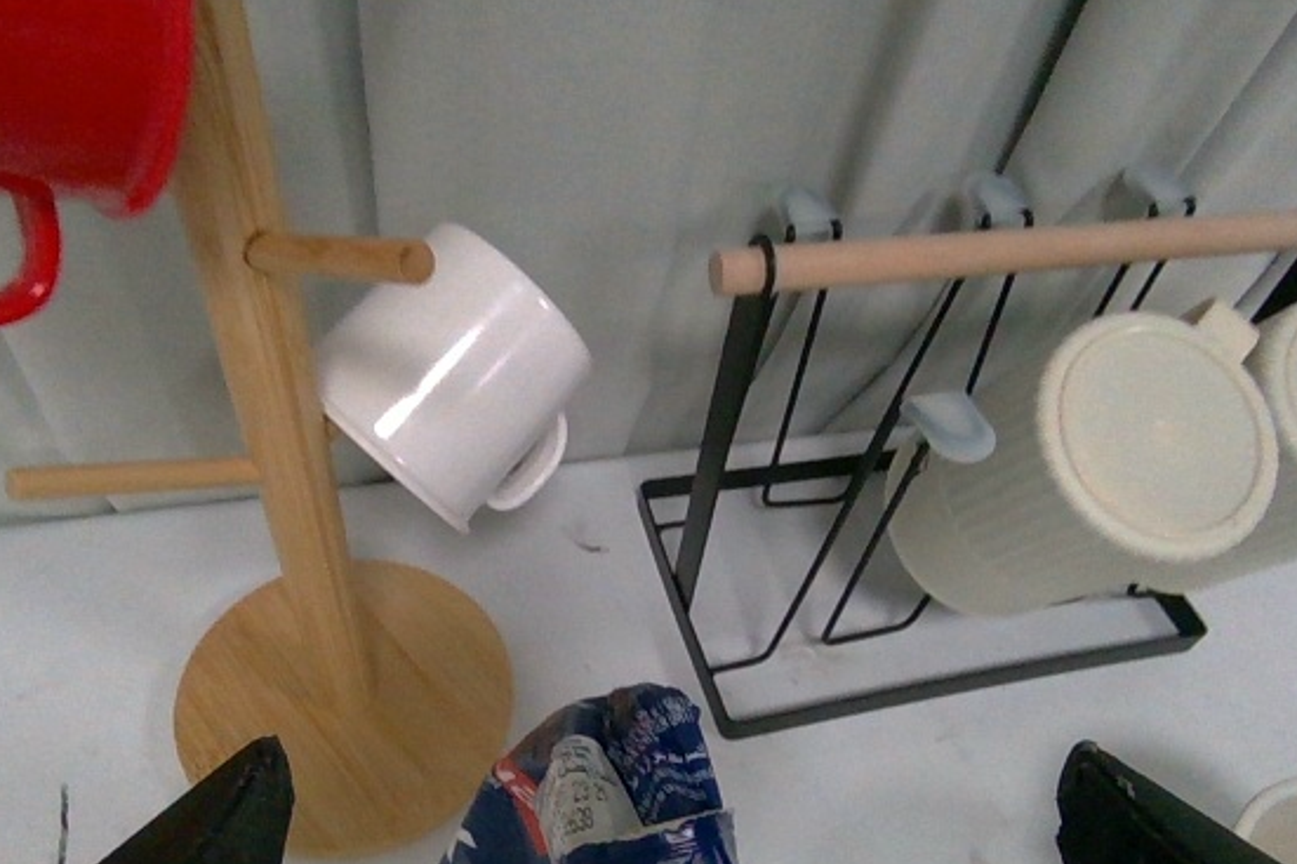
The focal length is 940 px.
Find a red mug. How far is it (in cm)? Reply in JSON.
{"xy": [36, 88], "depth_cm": 13.6}
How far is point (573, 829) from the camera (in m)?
0.13
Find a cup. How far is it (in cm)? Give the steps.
Pixel: (448, 377)
Endpoints: (382, 462), (547, 298)
Size in the image = sqrt((547 - 382)**2 + (462 - 298)**2) = 233 px
Actual size ~ 6.5 cm
Depth = focal length * actual size / size in the image = 940 * 6.5 / 233 = 26.2 cm
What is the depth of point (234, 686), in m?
0.36
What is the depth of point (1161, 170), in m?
0.36
